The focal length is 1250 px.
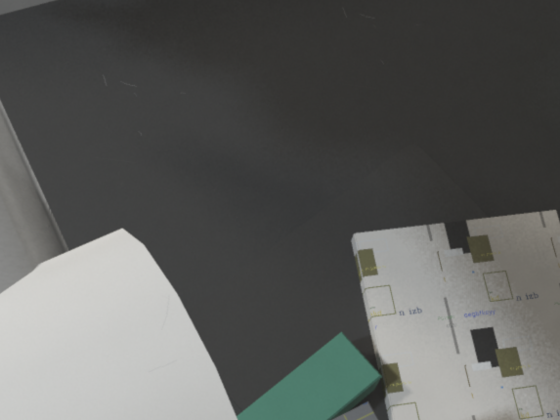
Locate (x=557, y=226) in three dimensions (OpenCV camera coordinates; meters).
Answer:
(0.195, 0.011, 0.881)

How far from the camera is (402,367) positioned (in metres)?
0.82

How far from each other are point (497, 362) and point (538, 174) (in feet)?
0.51

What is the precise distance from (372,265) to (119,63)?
0.783ft

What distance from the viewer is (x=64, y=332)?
1.058 feet

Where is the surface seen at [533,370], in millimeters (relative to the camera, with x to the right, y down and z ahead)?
(168, 107, 833)

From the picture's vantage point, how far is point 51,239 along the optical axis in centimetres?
37.1

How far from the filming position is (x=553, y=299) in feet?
2.81

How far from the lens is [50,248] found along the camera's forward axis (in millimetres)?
367

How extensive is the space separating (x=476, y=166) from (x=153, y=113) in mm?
236

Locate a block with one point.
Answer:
[309, 397]

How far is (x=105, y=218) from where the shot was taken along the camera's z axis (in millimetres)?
862

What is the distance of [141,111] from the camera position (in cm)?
90.0

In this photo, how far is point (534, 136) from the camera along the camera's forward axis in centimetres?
92.5

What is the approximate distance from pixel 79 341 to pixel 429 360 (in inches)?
21.02
